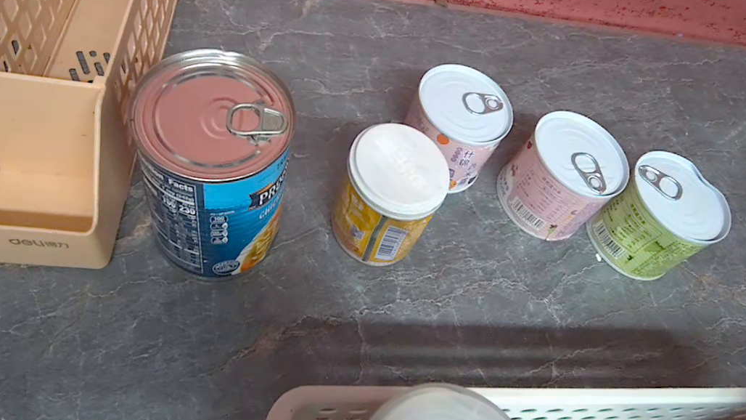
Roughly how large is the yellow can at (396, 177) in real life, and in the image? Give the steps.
True size ≈ 9.2 cm
Endpoints: (372, 264), (411, 128)
Apparent size = √((411 − 372)² + (264 − 128)²) = 141 px
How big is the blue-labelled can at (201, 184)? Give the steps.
True size ≈ 12.7 cm
Endpoints: (188, 270), (223, 51)
Apparent size = √((223 − 188)² + (270 − 51)²) = 222 px
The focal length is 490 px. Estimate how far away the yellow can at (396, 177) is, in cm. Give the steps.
Depth = focal length × true size / apparent size = 490 × 9.2 / 141 = 32.0 cm
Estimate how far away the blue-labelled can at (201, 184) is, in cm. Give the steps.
Depth = focal length × true size / apparent size = 490 × 12.7 / 222 = 28.0 cm
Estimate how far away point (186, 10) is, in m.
0.457
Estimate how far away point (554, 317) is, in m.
0.360
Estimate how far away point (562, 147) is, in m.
0.369
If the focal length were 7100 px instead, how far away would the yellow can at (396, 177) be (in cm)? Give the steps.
Depth = focal length × true size / apparent size = 7100 × 9.2 / 141 = 463.3 cm
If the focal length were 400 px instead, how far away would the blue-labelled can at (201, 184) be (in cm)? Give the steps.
Depth = focal length × true size / apparent size = 400 × 12.7 / 222 = 22.9 cm
